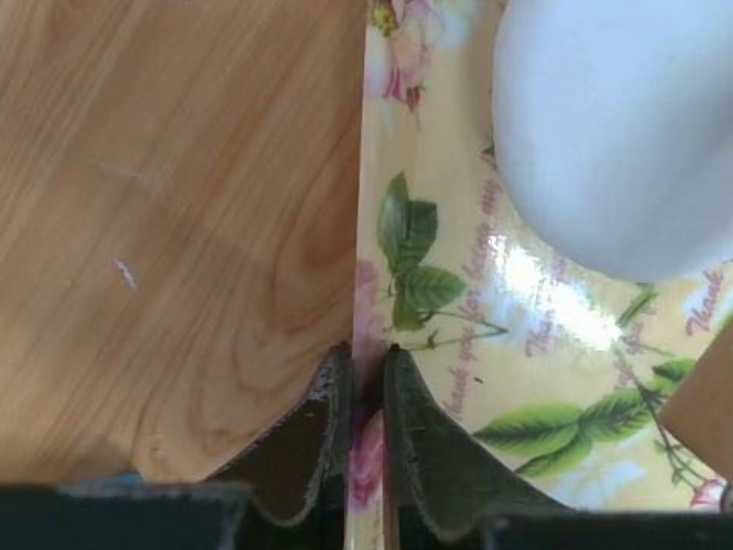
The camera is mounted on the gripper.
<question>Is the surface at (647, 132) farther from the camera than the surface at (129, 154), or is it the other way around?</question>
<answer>the surface at (129, 154)</answer>
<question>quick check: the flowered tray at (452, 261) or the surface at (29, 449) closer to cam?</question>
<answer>the flowered tray at (452, 261)</answer>
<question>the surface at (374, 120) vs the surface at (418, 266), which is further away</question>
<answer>the surface at (418, 266)</answer>
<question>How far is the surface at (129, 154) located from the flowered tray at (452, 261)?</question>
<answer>2.8 inches</answer>
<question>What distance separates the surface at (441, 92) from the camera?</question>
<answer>5.1 inches</answer>
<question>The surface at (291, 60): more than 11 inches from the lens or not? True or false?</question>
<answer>false</answer>
